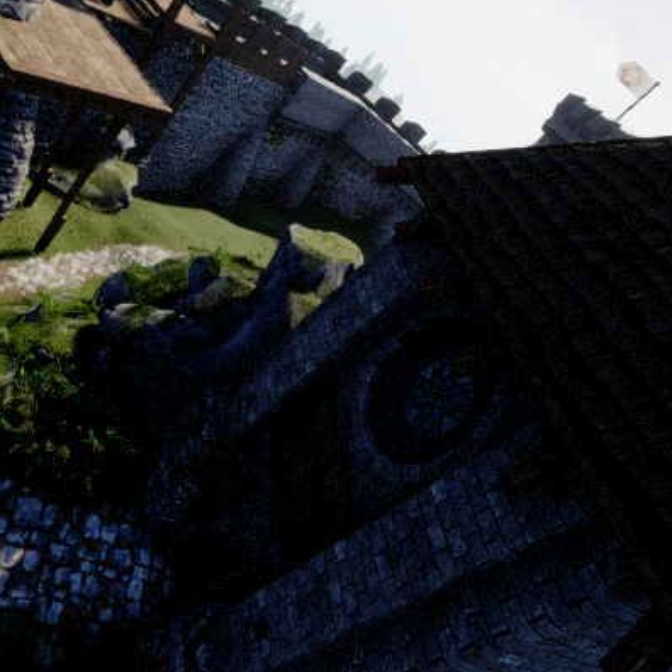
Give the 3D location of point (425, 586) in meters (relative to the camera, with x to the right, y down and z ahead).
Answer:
(0.83, 2.44, 5.48)

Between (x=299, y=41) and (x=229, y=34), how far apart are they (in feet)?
38.9

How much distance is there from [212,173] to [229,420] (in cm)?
2476

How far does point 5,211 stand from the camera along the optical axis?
50.3 feet

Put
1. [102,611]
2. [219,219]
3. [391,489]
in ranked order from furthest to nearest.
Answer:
[219,219], [102,611], [391,489]

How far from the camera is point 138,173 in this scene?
80.4 feet

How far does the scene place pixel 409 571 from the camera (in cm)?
568

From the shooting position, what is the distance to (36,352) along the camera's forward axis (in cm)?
1024

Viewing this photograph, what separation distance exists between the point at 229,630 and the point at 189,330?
219 inches

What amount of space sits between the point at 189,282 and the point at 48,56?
20.3 feet

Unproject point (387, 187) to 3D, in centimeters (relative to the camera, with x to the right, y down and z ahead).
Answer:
(367, -1131, 4198)

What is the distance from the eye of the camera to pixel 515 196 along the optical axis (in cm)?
742

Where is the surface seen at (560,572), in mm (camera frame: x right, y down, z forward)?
(1852, 1992, 4872)

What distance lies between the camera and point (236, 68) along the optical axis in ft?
84.0

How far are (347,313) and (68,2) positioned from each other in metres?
13.8

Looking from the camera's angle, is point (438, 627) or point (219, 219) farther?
point (219, 219)

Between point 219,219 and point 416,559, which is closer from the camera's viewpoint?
point 416,559

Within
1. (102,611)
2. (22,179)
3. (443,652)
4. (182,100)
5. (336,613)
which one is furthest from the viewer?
(182,100)

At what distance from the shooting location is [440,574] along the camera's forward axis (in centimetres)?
543

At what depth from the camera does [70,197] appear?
49.5 feet

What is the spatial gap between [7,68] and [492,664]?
509 inches

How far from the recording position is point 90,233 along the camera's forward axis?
63.8 feet

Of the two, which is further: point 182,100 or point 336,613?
point 182,100
